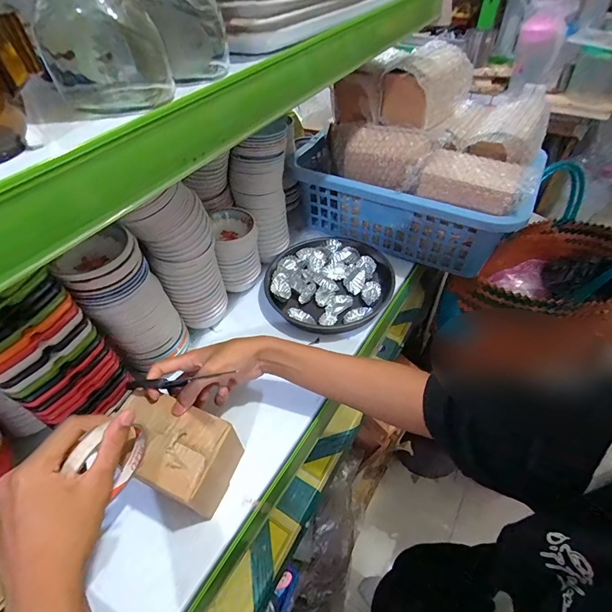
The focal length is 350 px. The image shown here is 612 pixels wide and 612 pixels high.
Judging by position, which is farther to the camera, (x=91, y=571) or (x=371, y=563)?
(x=371, y=563)

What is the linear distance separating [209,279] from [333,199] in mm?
279

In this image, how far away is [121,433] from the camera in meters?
0.29

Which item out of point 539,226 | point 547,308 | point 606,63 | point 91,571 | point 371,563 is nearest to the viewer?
point 91,571

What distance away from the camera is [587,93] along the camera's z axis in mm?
1355

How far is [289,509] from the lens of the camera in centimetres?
51.2

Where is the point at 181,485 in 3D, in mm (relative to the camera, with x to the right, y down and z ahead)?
(-121, 175, 339)

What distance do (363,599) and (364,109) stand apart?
53.63 inches

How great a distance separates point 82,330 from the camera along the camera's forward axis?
1.224 feet

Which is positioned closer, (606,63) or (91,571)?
(91,571)

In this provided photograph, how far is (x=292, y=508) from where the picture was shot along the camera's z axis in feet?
1.68

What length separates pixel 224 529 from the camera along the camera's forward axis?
1.269 feet

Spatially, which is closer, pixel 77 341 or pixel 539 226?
pixel 77 341

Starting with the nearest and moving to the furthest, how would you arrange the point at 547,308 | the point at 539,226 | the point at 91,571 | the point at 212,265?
the point at 91,571 < the point at 212,265 < the point at 547,308 < the point at 539,226

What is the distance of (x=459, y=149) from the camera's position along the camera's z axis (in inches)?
22.14

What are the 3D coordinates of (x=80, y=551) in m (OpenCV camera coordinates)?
(-0.160, 0.175, 0.248)

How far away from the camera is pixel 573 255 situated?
0.76m

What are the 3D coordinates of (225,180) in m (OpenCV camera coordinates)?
(-0.129, -0.200, 0.557)

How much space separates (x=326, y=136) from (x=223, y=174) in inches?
10.94

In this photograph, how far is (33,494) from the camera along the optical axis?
0.25 metres

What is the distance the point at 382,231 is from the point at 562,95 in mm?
1313

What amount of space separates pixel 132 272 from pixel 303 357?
216 millimetres

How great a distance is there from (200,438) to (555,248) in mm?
811
